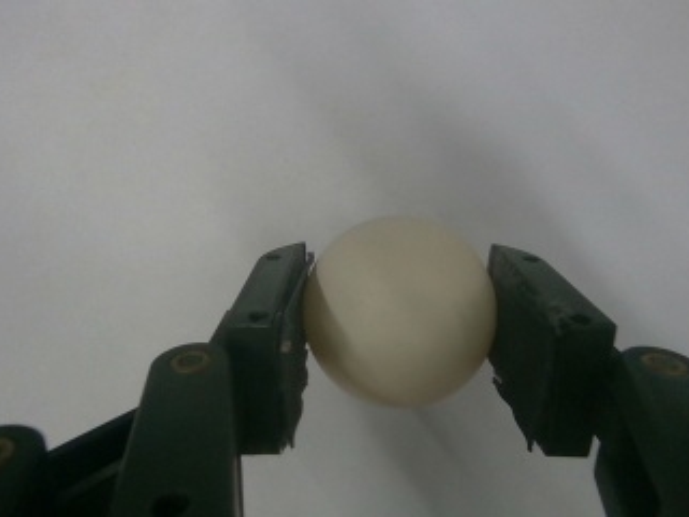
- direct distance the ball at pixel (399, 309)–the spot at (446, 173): 4.1 in
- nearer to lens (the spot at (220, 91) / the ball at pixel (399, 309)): The ball at pixel (399, 309)
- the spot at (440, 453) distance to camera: 5.9 in
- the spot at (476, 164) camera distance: 6.5 in
